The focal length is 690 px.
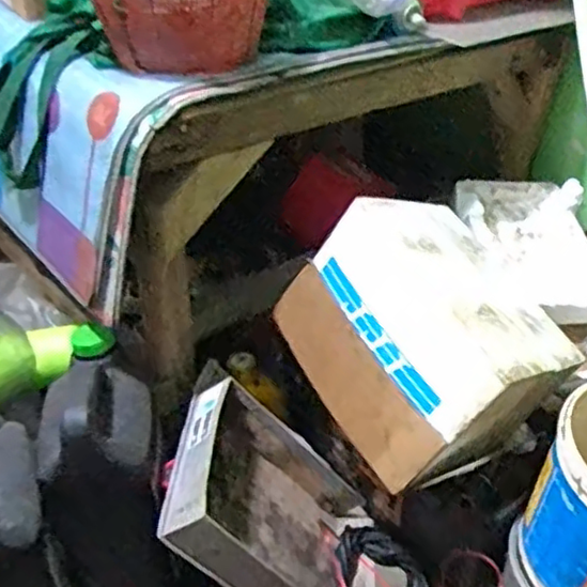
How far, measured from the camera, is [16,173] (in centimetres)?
80.6

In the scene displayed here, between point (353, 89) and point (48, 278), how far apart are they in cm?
53.7

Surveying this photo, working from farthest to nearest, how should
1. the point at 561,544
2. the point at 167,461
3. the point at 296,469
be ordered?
the point at 296,469 > the point at 167,461 > the point at 561,544

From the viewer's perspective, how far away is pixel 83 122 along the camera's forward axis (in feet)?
2.357

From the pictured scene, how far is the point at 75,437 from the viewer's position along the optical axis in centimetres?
70.9

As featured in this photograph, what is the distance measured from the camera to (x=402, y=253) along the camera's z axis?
0.717 meters

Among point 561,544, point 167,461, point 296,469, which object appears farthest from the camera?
point 296,469

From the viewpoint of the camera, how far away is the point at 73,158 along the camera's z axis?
0.749m

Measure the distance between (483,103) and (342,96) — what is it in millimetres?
288

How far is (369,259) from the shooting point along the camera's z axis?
29.28 inches

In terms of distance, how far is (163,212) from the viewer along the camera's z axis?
2.326 ft

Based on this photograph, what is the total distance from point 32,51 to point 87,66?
0.292 ft

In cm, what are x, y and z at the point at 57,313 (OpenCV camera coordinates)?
(-32.8, 2.7, 101.0)

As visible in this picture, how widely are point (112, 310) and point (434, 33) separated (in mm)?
500

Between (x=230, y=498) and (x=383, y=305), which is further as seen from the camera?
(x=230, y=498)

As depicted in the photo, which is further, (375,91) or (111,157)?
(375,91)

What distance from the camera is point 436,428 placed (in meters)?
0.692

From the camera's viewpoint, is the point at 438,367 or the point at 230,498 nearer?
the point at 438,367

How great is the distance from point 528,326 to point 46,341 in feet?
1.974

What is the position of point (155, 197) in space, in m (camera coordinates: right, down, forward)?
(-0.134, -0.095, 0.695)

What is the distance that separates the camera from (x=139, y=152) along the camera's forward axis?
0.653 meters

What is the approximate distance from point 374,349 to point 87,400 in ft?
0.975

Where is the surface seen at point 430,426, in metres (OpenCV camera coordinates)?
(0.141, 0.136, 0.697)
